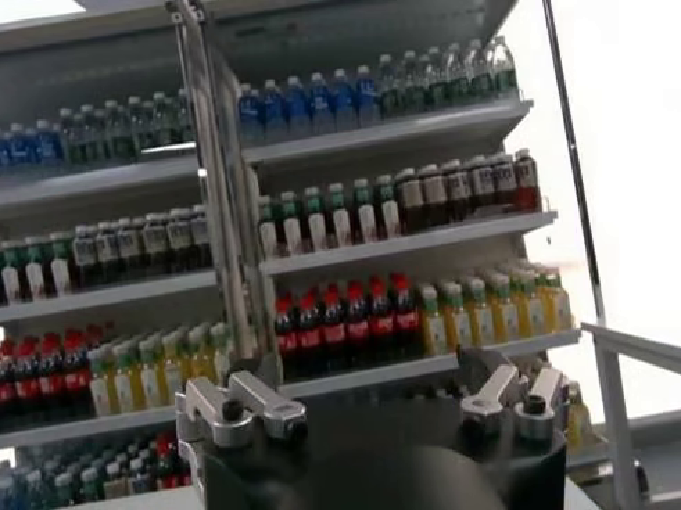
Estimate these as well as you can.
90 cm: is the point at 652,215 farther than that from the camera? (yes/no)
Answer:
Yes
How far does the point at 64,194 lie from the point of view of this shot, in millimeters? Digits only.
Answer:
1385
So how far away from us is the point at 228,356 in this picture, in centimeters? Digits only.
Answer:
131.7
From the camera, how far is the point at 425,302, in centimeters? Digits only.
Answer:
131.4
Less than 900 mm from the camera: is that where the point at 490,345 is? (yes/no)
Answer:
No
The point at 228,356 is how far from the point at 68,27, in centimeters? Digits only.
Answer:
99.4
